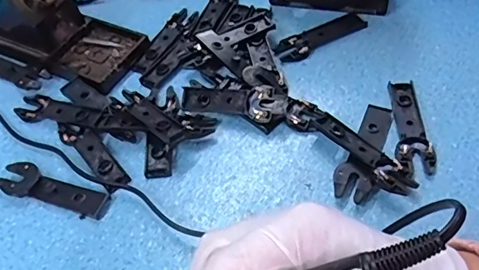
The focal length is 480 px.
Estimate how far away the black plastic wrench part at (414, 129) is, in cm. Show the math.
Edge pixels: (397, 83), (428, 175)
Real span: about 7.7 cm
Apparent span = sqrt((428 - 397)^2 + (175 - 83)^2) = 97 px
Depth = focal length * real span / apparent span = 480 * 7.7 / 97 = 38.1 cm
